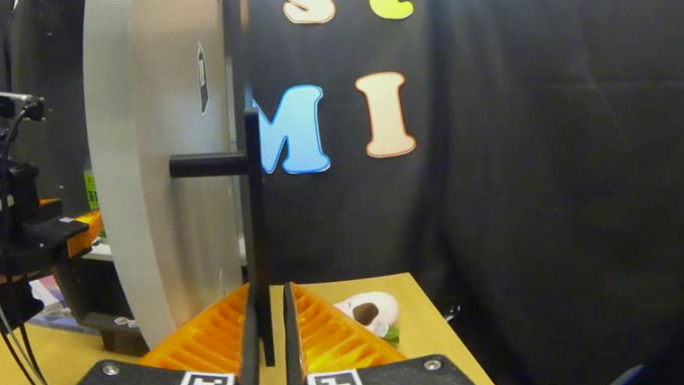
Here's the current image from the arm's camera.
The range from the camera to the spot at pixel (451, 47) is 104.8 cm.
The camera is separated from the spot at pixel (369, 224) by 107.1 cm.
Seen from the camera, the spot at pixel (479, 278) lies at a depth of 98.8 cm.
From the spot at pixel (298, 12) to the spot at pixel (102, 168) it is 115.6 cm.
